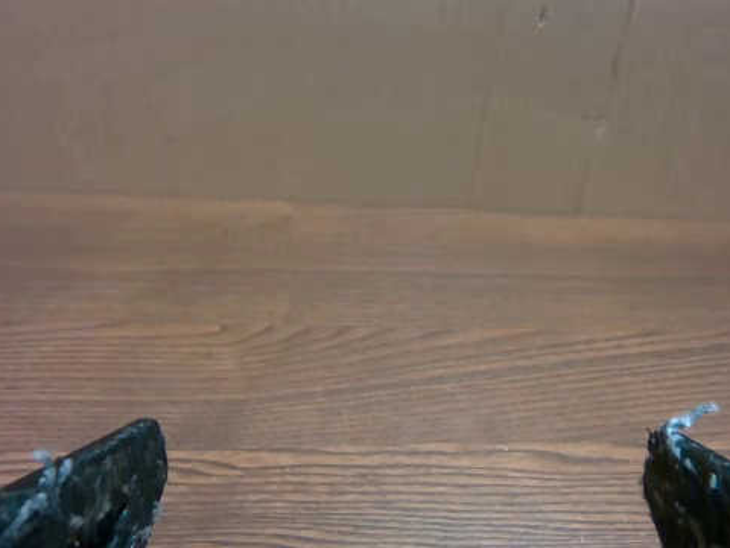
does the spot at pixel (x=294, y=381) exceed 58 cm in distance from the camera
No
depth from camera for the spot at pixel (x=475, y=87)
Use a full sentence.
Measured from the camera, the spot at pixel (x=475, y=87) is 55.5 cm away.
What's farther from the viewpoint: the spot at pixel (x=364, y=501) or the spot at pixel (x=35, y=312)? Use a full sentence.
Of the two, the spot at pixel (x=364, y=501) and the spot at pixel (x=35, y=312), the farther is the spot at pixel (x=35, y=312).
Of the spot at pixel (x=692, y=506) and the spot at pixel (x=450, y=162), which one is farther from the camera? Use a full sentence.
Of the spot at pixel (x=450, y=162) and the spot at pixel (x=692, y=506), the camera is farther from the spot at pixel (x=450, y=162).
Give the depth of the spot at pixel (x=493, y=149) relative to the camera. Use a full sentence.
Measured from the camera, the spot at pixel (x=493, y=149) is 58.9 cm away.
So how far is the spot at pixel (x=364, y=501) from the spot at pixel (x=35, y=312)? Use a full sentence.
The distance from the spot at pixel (x=364, y=501) to the spot at pixel (x=35, y=312) is 30.2 cm.
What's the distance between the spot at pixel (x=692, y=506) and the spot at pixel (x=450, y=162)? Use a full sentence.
Between the spot at pixel (x=692, y=506) and the spot at pixel (x=450, y=162), the distance is 55.1 cm.
